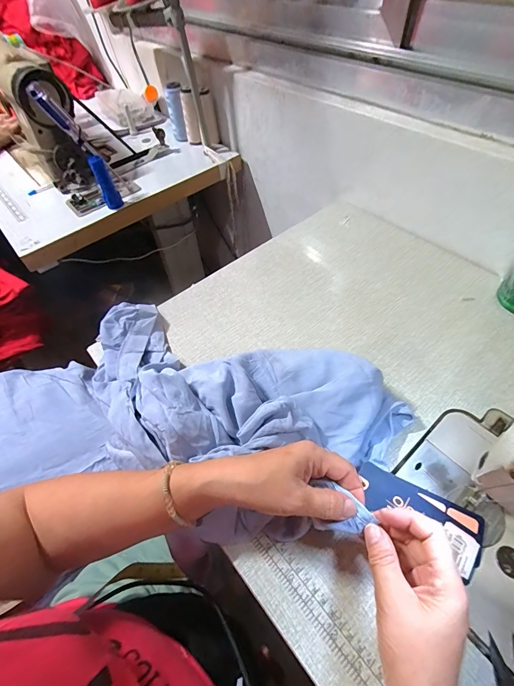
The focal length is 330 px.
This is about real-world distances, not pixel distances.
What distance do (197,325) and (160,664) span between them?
0.363m

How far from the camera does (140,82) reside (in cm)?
103.7

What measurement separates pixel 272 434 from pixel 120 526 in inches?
6.23

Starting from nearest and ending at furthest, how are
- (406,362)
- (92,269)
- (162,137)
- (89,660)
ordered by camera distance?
1. (89,660)
2. (406,362)
3. (162,137)
4. (92,269)

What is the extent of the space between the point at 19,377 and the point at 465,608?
2.395 ft

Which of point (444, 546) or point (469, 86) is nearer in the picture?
point (444, 546)

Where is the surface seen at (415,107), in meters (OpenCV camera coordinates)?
(0.243, -0.361, 0.505)

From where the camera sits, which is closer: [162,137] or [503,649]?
[503,649]

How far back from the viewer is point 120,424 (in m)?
0.351

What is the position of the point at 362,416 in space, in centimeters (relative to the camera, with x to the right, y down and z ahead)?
(11.2, 7.8, 34.7)

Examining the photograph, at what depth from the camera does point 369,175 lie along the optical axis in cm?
58.1

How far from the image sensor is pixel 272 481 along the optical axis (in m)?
0.265

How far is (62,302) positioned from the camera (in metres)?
1.291

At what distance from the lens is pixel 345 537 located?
312 mm

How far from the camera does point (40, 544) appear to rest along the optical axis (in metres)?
0.289

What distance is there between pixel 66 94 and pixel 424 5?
0.634 m

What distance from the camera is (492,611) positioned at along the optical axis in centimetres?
27.6

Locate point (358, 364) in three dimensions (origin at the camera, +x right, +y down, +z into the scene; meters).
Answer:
(0.112, 0.024, 0.364)

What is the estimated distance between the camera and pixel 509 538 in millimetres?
306

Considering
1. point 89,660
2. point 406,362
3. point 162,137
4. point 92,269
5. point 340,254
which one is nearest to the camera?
point 89,660

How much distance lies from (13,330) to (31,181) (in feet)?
1.170

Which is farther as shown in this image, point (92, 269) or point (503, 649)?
point (92, 269)

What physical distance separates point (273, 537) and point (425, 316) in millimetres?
355
